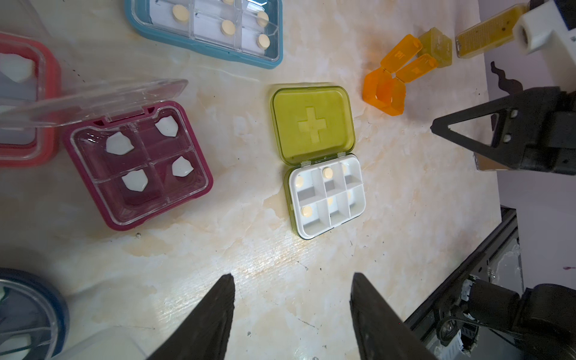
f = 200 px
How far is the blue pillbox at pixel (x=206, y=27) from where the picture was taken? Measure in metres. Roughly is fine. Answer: 0.16 m.
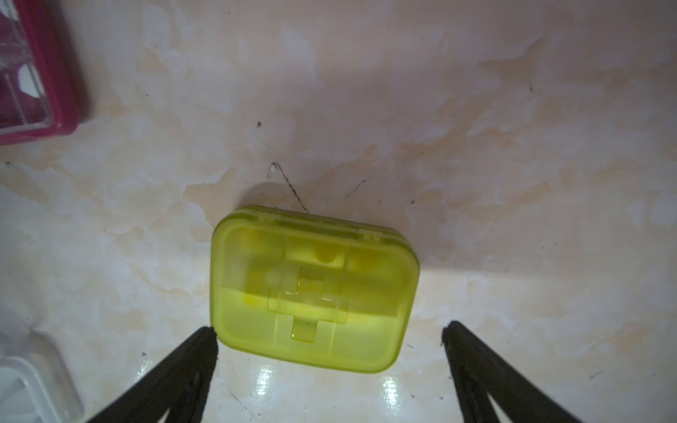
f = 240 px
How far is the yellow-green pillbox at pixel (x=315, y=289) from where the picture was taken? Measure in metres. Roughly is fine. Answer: 0.11 m.
